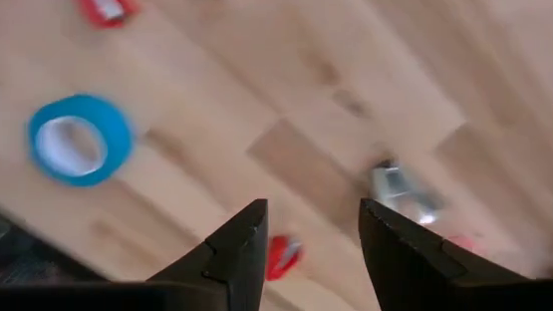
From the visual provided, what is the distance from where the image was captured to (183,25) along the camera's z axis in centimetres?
21.4

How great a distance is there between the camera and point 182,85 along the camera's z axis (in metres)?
0.230

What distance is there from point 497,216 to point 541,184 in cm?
4.2

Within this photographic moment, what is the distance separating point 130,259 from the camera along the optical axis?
29.6cm

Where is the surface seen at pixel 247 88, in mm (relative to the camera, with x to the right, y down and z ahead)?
(-20, -48, 230)

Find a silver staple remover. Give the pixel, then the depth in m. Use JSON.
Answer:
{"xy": [401, 192], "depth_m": 0.256}

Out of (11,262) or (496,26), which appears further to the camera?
(11,262)

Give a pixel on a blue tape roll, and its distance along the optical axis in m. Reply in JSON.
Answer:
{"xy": [80, 139], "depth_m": 0.248}

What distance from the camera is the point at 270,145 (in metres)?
0.248

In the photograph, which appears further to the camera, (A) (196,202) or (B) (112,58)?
(A) (196,202)

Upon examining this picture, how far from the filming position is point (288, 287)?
0.309 meters

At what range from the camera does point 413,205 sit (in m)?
0.268

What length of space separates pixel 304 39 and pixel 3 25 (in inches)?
7.86

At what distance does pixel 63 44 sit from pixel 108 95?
0.137 ft

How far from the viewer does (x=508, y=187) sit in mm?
260

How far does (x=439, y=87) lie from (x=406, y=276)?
194 millimetres

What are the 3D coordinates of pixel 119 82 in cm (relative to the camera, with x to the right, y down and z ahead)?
(-11.1, -5.2, 23.0)

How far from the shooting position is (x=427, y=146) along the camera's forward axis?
24.6cm

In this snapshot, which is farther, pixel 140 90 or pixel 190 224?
pixel 190 224
